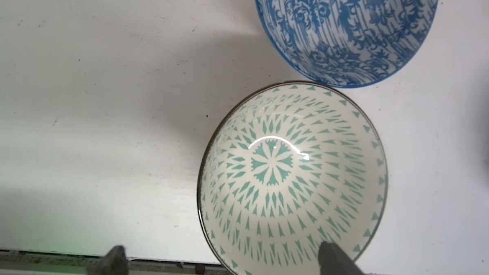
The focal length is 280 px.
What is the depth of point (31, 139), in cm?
19.4
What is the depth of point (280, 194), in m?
0.217
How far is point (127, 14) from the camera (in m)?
0.197
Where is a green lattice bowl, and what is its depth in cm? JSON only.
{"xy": [293, 185], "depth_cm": 21.7}
